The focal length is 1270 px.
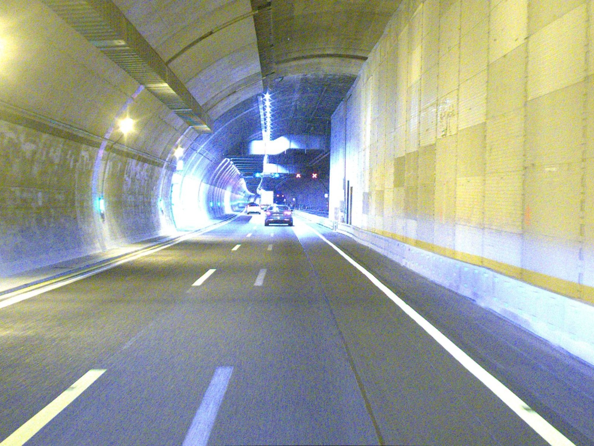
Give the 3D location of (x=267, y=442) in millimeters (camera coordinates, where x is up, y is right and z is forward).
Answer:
(-1404, -191, 8215)

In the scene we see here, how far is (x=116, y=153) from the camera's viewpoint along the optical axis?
38670mm

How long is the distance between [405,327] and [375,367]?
3.83 m

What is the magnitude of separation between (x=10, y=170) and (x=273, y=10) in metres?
15.1

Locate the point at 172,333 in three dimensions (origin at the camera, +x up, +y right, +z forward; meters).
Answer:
(-1.29, -1.47, 14.99)

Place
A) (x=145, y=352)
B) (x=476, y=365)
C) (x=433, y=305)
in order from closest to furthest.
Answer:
1. (x=476, y=365)
2. (x=145, y=352)
3. (x=433, y=305)

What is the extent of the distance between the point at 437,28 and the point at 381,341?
21788mm

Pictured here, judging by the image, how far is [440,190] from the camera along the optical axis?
33.2 meters

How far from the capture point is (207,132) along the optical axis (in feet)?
204

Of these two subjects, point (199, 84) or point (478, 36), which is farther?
point (199, 84)

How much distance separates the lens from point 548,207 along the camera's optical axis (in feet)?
61.4

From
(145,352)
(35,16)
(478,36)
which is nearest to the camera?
(145,352)

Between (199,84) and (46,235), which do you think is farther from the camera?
(199,84)

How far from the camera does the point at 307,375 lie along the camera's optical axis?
11.5m

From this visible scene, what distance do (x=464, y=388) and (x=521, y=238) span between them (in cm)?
1046

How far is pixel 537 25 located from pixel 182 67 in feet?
66.5

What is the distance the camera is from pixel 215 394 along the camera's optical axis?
10.1 meters

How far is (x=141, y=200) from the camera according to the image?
46.6 m

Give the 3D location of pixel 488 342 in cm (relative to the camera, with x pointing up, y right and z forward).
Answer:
(-133, 215, 1427)

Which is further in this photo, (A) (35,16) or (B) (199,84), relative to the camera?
(B) (199,84)

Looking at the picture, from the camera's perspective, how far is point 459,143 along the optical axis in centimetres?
2947

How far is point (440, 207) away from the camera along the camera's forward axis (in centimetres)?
3298

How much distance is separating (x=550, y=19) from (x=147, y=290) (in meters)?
8.40
